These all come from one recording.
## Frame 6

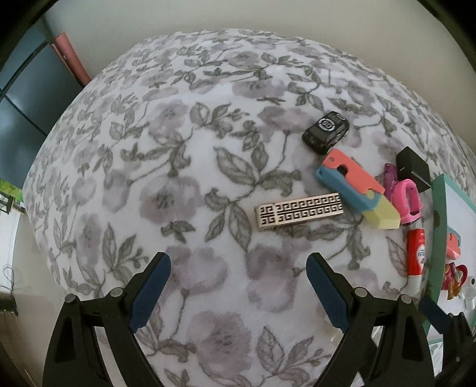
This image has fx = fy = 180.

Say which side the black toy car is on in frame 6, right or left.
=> right
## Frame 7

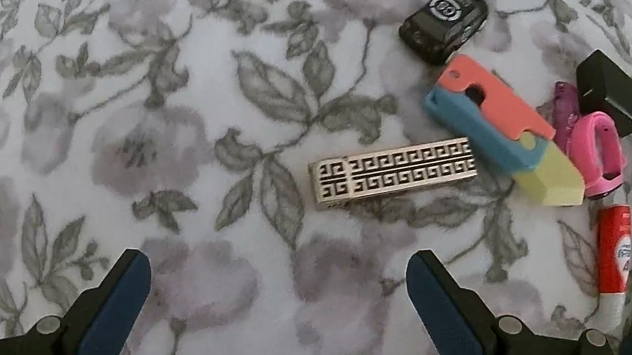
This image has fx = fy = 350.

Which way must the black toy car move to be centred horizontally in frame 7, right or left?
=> left
